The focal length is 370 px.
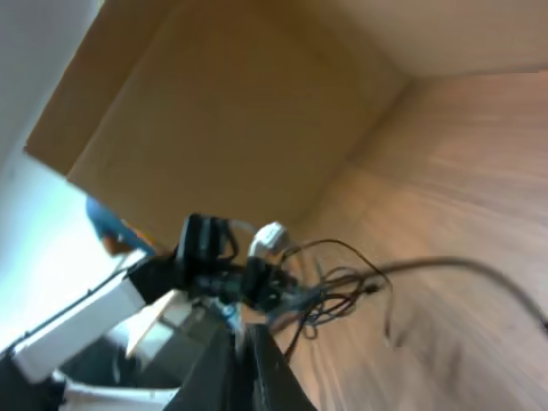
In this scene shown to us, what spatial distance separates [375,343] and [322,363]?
11.7 cm

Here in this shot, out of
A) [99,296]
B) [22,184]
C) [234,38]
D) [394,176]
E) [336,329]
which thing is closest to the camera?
[99,296]

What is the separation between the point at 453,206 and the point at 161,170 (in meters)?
0.709

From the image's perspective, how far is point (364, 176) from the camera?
919 mm

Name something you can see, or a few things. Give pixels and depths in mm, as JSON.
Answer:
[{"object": "cardboard box", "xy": [223, 103], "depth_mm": 962}]

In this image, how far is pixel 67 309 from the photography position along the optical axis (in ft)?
1.574

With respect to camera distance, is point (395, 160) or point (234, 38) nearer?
point (395, 160)

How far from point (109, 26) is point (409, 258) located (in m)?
0.856

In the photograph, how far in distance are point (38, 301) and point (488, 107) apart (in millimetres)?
2945

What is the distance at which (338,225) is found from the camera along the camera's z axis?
0.886 meters

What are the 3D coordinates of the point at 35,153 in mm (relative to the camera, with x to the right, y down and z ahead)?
(-651, -142, 957)

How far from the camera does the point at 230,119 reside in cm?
97.5

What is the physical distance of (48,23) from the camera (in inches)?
81.09

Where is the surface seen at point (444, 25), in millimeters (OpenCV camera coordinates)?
(316, -335, 712)

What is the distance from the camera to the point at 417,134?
0.832 m

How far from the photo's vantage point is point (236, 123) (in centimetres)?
98.1

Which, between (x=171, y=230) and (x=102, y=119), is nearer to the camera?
(x=102, y=119)

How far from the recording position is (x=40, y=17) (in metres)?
2.043
